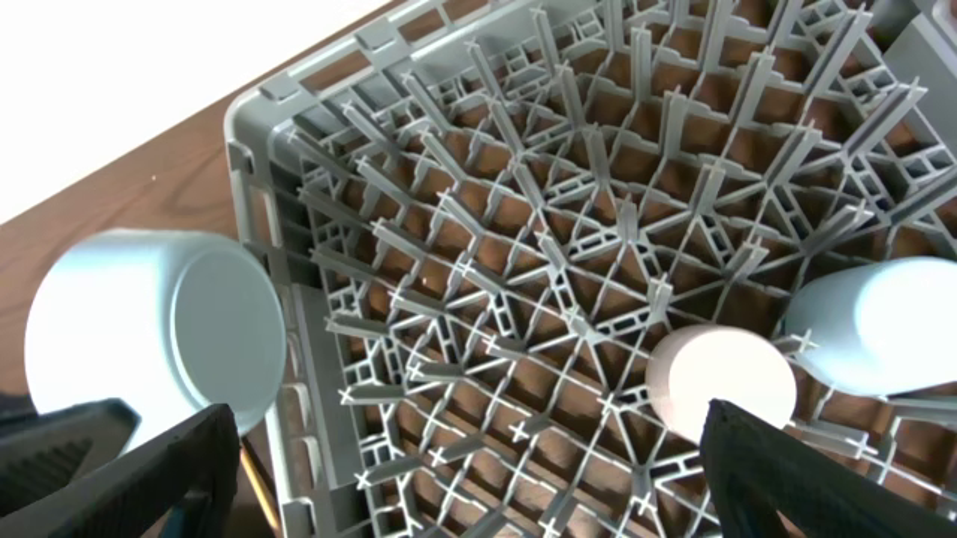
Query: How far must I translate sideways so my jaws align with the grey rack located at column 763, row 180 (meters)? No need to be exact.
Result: Estimate: 0.20m to the right.
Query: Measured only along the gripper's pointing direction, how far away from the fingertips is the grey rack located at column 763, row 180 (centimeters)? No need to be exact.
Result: Roughly 26cm.
